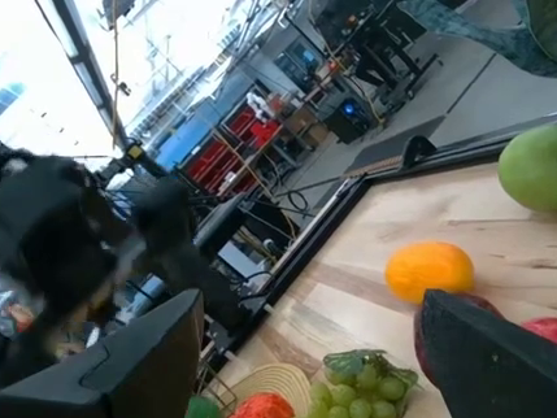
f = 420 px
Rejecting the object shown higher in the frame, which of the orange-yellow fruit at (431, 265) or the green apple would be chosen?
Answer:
the orange-yellow fruit
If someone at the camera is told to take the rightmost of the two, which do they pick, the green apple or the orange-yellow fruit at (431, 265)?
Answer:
the green apple
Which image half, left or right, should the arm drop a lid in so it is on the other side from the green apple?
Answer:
left
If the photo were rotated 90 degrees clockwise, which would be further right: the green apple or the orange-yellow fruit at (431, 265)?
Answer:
the green apple
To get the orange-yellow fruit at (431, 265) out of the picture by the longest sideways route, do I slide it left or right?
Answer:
left
